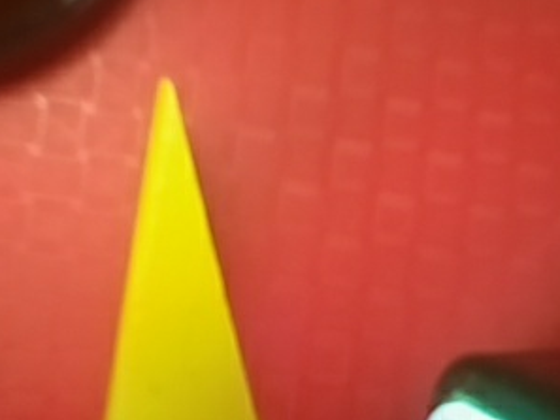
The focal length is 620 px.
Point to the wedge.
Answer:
(183, 394)

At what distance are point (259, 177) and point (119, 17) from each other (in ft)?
0.121

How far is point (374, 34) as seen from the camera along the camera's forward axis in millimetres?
113

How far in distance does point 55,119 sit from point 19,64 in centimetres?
1.1

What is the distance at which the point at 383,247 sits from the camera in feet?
0.361

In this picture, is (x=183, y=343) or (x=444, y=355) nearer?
(x=183, y=343)

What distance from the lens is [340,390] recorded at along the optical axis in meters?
0.107

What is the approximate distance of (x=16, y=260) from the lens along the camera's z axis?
0.328 ft

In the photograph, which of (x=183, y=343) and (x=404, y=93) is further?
(x=404, y=93)

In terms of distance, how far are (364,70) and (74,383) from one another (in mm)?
74

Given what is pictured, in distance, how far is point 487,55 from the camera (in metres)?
0.117

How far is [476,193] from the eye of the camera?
4.47 inches

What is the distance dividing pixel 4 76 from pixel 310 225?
5.8 cm

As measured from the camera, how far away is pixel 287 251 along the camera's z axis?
107 mm

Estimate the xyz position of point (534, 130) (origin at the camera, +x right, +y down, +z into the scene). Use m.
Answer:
(0.046, -0.014, 0.117)

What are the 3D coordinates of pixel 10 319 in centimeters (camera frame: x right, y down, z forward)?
(-4.5, 1.8, 9.9)

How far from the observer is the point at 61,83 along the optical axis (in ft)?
0.340

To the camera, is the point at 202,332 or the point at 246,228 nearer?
the point at 202,332
